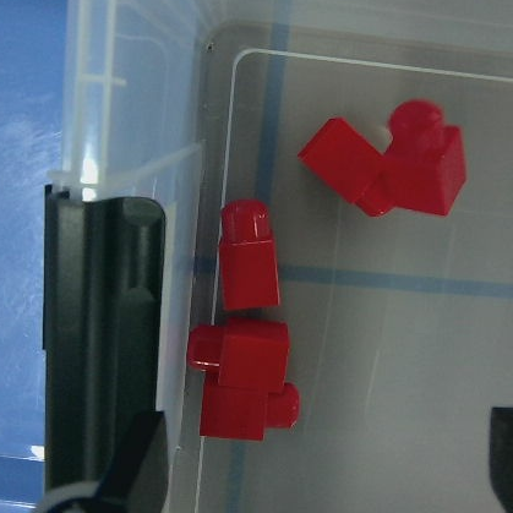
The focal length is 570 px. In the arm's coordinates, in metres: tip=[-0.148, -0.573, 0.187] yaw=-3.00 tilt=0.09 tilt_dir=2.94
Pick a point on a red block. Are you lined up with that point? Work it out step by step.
Red block: at (246, 249)
Spot straight below the gripper: (281, 285)
Error right in the picture: about -0.018 m
Error up in the picture: about 0.021 m
Picture right, in the arm's axes = (cos(yaw), sin(yaw)) = (cos(-3.00), sin(-3.00)) = (-0.990, -0.141)
Picture up, in the arm's axes = (-sin(yaw), cos(yaw)) = (0.141, -0.990)
Move = error right * picture right + error up * picture up = -0.018 * (-0.990, -0.141) + 0.021 * (0.141, -0.990) = (0.021, -0.018) m
Goal = tip + move = (-0.148, -0.573) + (0.021, -0.018) = (-0.127, -0.591) m
Length of the move = sqrt(0.021^2 + (-0.018)^2) = 0.028 m
Lined up (within 0.02 m)? 0.028 >= 0.02, so no
